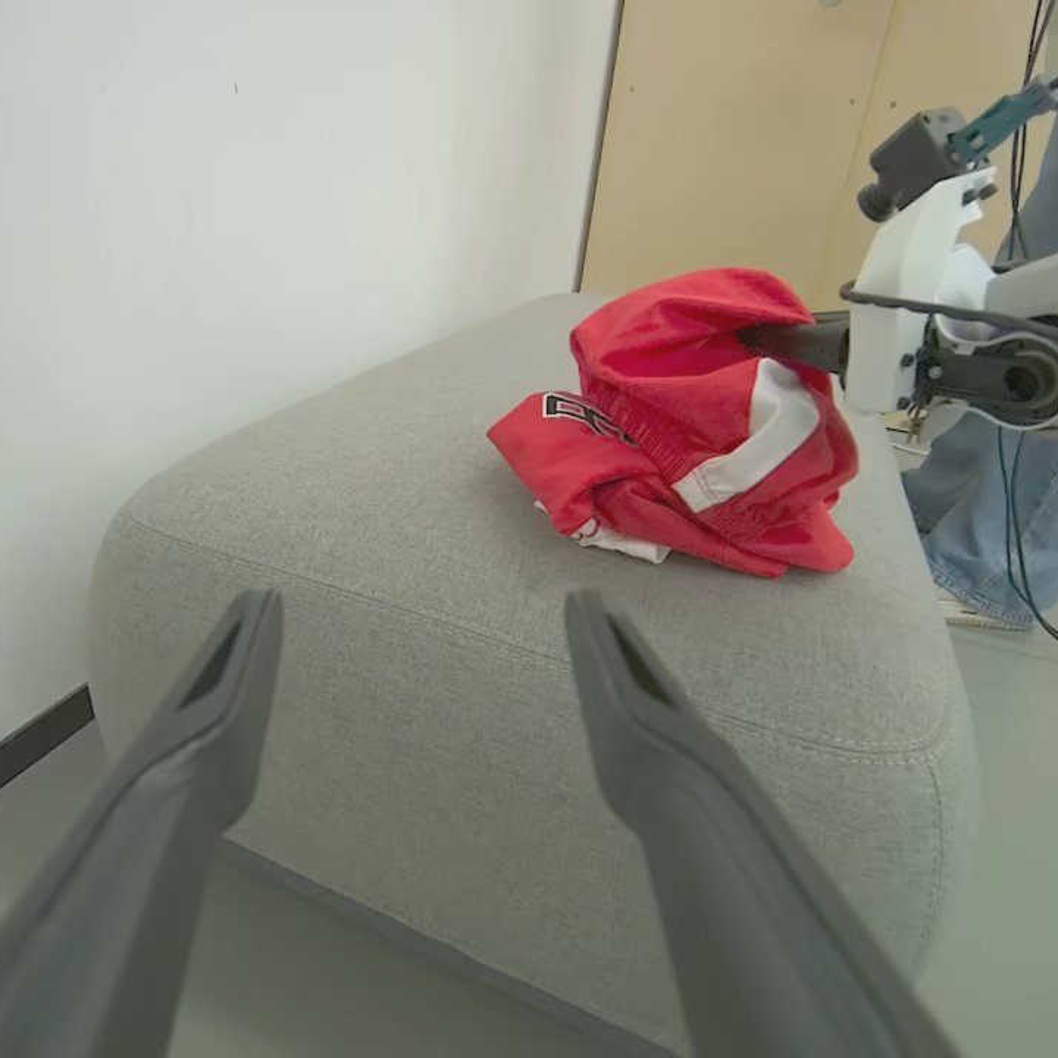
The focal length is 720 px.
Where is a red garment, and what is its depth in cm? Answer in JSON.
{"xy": [689, 460], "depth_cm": 38.1}
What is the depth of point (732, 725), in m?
0.357
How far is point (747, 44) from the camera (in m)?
1.526
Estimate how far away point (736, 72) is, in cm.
155.5
